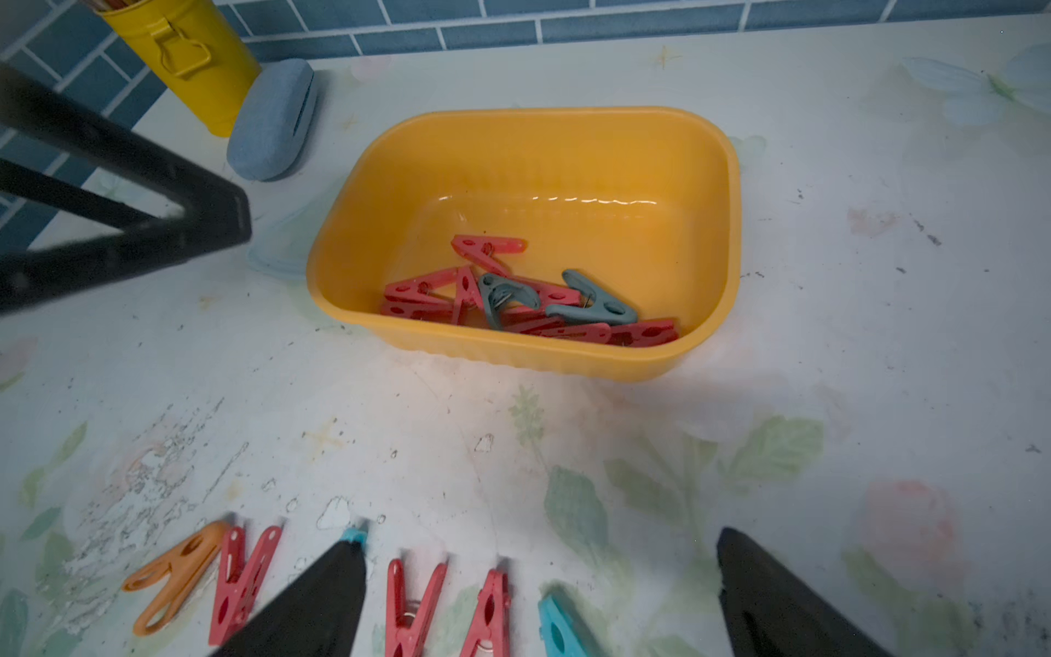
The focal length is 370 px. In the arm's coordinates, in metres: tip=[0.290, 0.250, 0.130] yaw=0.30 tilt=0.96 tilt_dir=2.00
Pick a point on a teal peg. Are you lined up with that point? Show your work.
Teal peg: at (555, 625)
Going straight down, the gripper lands at: (573, 551)
Error right in the picture ≈ -0.009 m
Error up in the picture ≈ -0.030 m
Picture right, in the arm's axes = (cos(yaw), sin(yaw)) = (cos(0.30), sin(0.30)) = (0.955, 0.296)
Picture up, in the arm's axes = (-sin(yaw), cos(yaw)) = (-0.296, 0.955)
Move = error right · picture right + error up · picture up = -0.009 · (0.955, 0.296) + (-0.030) · (-0.296, 0.955) = (0.000, -0.031) m
Goal = tip + move = (0.290, 0.250) + (0.000, -0.031) = (0.290, 0.219) m
Length of the move = √(0.000² + (-0.031)²) = 0.031 m
Lined up (within 0.02 m)? 0.031 ≥ 0.02, so no
